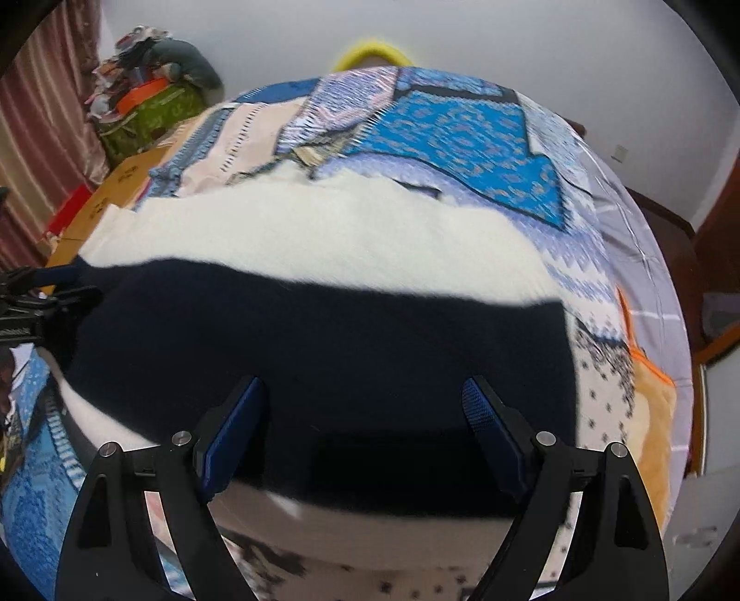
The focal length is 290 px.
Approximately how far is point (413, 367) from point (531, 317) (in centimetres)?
6.7

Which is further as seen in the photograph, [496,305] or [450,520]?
[496,305]

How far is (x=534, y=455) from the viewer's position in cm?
6.1

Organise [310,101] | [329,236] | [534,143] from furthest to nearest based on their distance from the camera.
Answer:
[310,101] > [534,143] > [329,236]

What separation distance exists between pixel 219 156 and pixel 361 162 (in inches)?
13.84

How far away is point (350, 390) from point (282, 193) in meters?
0.123

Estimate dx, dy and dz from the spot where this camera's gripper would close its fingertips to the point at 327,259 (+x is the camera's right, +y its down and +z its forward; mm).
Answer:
(-17, -59, 7)

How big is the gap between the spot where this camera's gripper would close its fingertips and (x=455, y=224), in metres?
0.101

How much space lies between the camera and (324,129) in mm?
394

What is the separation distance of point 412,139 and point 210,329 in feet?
0.927

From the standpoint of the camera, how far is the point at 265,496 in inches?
3.47

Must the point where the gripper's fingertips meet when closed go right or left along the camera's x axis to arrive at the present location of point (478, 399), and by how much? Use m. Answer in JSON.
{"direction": "right", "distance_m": 0.041}

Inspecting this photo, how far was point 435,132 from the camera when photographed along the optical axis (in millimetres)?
327

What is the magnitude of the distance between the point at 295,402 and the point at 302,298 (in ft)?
0.152

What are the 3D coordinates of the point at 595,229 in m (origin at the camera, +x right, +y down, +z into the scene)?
(0.282, -0.094, 0.248)

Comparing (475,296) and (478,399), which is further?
(475,296)

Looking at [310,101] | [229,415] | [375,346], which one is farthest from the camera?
[310,101]

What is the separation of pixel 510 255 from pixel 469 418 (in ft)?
0.304

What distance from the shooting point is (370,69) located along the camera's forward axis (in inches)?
16.90

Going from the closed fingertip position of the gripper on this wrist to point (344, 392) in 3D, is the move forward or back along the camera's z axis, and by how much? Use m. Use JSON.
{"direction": "back", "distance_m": 0.022}

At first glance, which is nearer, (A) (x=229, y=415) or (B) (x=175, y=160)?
(A) (x=229, y=415)

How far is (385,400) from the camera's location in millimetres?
106

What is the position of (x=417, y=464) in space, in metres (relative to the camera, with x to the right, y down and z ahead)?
(0.021, 0.059, 0.093)

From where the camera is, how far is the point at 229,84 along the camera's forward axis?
1.071 metres

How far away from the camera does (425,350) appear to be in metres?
0.116

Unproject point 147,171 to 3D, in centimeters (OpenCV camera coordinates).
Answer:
(-54.5, -34.4, 51.2)

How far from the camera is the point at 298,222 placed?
0.148 m
